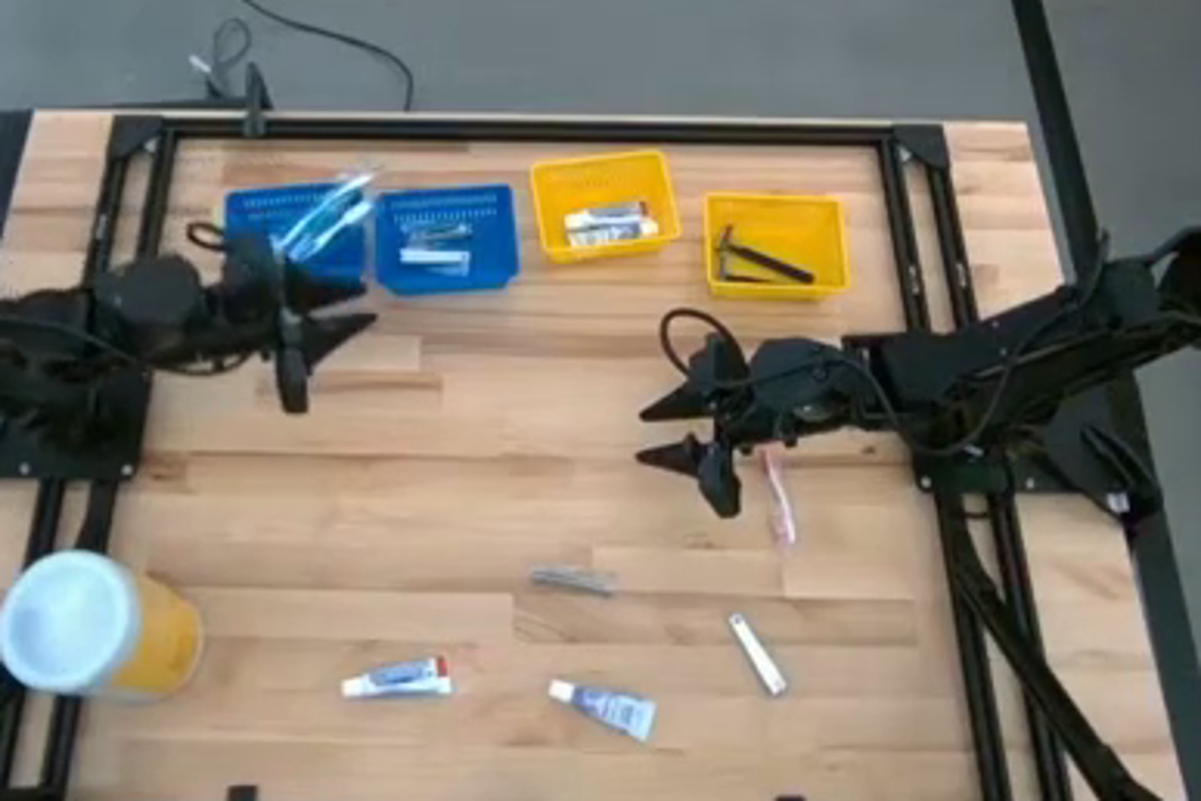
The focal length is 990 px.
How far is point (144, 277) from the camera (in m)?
0.757
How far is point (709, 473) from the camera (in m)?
0.851
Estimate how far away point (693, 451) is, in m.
0.885
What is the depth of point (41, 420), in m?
0.915
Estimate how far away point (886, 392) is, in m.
0.829
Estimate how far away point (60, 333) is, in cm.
79.8
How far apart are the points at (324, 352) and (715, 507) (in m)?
0.369
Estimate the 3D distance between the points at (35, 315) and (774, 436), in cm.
63.5
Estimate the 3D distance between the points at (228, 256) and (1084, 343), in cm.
67.8
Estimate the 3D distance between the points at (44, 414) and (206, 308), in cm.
20.6
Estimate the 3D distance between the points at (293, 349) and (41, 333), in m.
0.199
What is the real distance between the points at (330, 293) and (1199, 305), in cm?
69.4
